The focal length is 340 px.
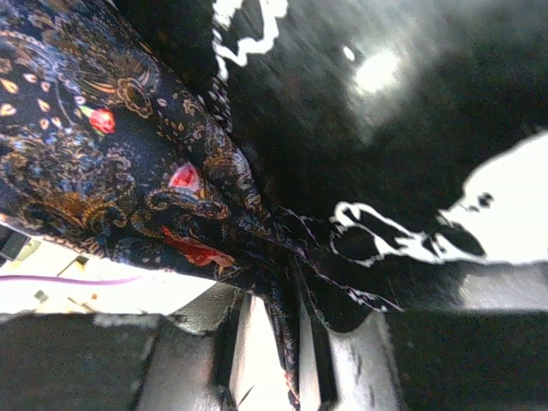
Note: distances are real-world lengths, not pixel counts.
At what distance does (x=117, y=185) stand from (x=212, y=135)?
0.099ft

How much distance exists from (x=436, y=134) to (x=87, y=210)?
0.088 meters

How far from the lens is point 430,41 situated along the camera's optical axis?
36 mm

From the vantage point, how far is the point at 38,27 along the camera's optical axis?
3.18 inches

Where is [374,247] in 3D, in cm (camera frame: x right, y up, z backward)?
(2.5, -1.0, -8.7)

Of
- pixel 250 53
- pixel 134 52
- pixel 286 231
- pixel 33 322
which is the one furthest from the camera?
pixel 286 231

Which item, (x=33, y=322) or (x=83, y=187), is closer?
(x=33, y=322)

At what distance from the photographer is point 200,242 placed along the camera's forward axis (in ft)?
0.349

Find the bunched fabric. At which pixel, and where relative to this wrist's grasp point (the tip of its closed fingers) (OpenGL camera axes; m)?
(128, 163), offset (-0.040, 0.032, 0.056)

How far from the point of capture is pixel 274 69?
0.059 meters

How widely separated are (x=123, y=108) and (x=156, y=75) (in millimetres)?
13

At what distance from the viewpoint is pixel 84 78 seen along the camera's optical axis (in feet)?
0.281

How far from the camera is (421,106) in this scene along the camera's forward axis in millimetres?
43

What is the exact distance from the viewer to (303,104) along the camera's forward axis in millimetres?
61

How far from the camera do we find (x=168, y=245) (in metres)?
0.100

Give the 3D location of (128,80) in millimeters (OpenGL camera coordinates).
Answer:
(-40, 35, -90)

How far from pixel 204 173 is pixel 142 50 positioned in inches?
1.47

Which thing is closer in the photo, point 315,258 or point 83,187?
point 83,187
